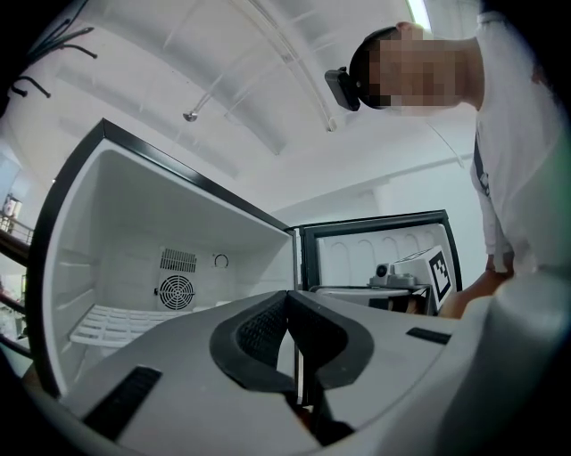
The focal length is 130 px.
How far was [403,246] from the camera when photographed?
0.28 m

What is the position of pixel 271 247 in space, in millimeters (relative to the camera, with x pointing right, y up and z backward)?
(-42, -56, -382)

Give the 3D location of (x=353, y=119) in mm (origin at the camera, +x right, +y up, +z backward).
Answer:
(1429, 2294, -2230)

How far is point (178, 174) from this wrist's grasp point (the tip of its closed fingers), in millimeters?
195

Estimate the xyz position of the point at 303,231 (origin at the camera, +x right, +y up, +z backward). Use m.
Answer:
(0.045, -0.009, -0.343)

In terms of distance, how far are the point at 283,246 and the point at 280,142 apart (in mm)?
3332

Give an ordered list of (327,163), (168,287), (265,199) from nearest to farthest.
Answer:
(168,287), (327,163), (265,199)

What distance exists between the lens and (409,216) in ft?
0.90

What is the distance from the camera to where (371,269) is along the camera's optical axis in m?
0.28

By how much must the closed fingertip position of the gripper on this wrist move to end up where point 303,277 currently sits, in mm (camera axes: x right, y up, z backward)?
(34, -66, -198)

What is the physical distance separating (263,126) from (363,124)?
2169mm

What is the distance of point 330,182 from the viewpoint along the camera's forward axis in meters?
2.63

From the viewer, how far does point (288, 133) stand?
2.69 metres

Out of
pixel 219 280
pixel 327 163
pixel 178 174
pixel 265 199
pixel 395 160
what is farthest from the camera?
pixel 265 199

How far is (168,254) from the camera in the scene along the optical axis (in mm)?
262

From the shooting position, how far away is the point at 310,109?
2.16 m

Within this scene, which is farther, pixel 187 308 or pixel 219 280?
pixel 219 280

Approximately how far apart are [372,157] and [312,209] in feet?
5.62

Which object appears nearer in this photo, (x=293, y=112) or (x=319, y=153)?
(x=293, y=112)

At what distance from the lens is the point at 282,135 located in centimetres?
276.5

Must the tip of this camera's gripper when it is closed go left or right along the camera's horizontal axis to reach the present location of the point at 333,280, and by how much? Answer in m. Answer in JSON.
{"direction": "right", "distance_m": 0.100}

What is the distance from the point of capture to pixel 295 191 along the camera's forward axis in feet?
9.96

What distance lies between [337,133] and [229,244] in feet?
10.93

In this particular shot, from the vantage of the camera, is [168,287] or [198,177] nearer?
[198,177]

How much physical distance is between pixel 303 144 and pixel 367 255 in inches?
133.70

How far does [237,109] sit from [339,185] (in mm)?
2587

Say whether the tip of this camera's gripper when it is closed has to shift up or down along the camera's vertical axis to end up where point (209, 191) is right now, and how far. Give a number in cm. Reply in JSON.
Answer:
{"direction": "up", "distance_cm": 10.6}
